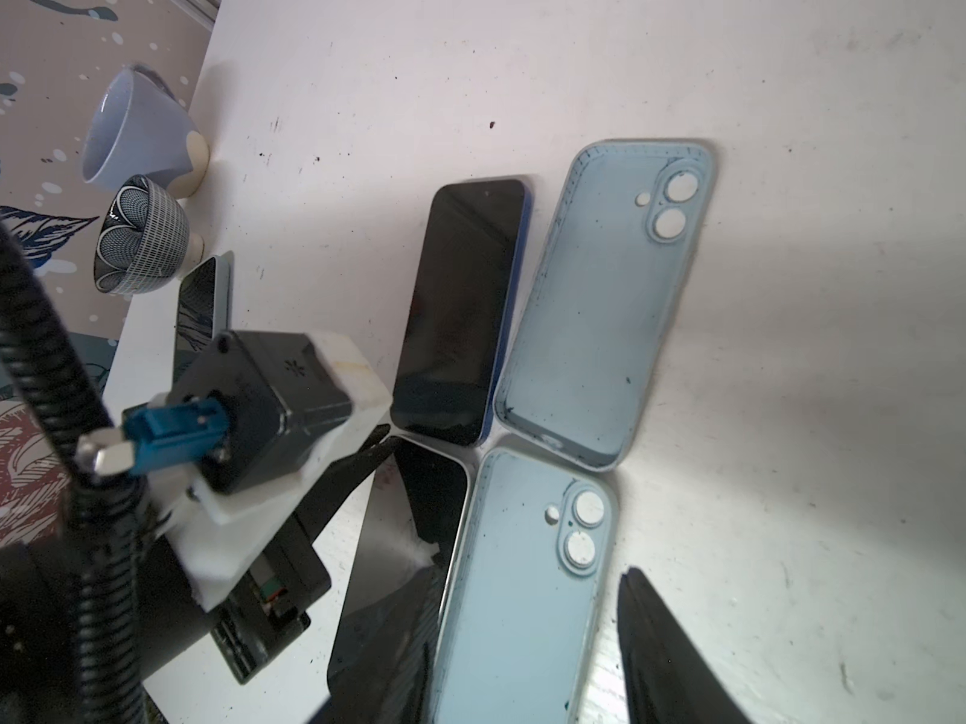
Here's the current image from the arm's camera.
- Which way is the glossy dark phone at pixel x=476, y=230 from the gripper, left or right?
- left
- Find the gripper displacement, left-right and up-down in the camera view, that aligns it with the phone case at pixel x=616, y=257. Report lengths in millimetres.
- right: 48 millimeters, up: 35 millimeters
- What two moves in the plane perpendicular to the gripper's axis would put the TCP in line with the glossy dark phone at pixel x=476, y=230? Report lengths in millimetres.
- left: 29 millimeters, up: 39 millimeters
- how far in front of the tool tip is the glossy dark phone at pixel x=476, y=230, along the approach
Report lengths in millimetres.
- 195 millimeters
